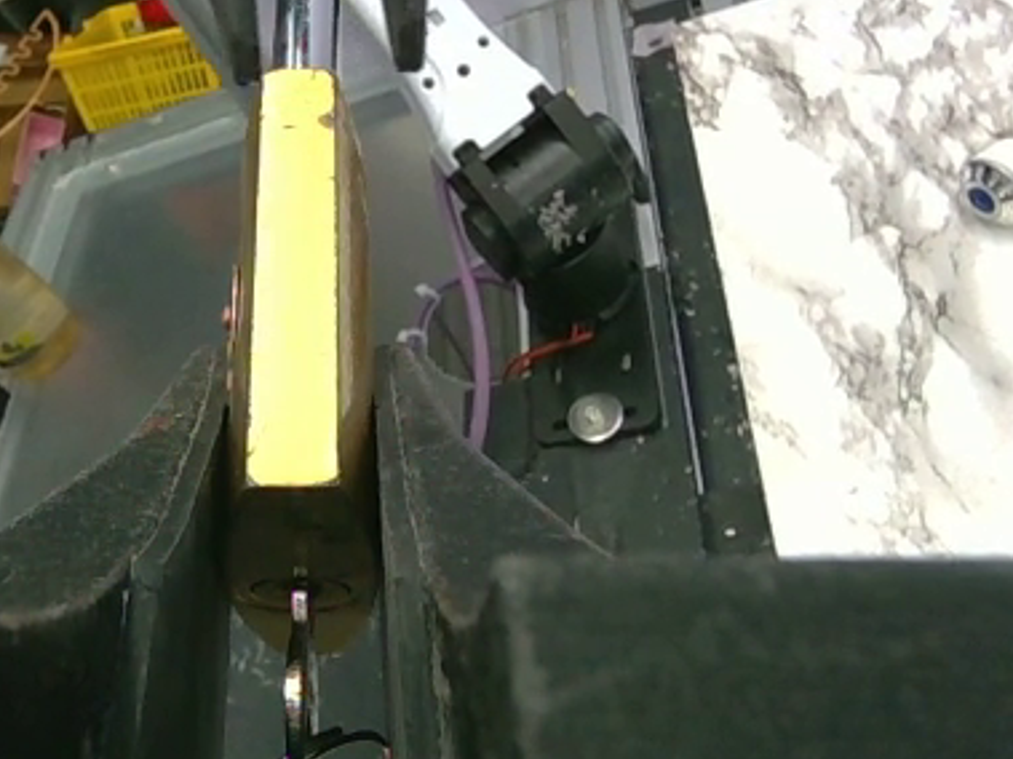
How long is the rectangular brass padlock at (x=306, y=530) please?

Maybe 5.6 centimetres.

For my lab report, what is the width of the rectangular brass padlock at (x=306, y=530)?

That'd be about 1.3 centimetres.

